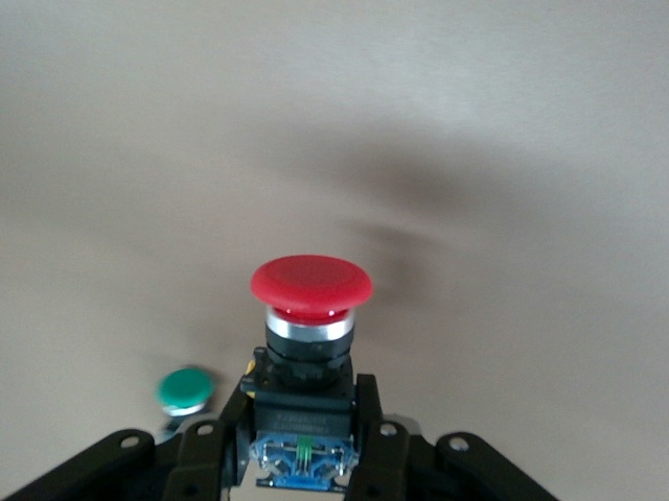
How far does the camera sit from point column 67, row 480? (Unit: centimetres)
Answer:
About 9.6cm
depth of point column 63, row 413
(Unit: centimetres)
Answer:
About 38.0cm
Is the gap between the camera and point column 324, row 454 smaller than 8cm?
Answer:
No
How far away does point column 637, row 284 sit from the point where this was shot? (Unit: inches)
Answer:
About 9.6in
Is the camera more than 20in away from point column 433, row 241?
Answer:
No
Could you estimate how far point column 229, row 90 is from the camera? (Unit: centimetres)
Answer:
About 25.4cm
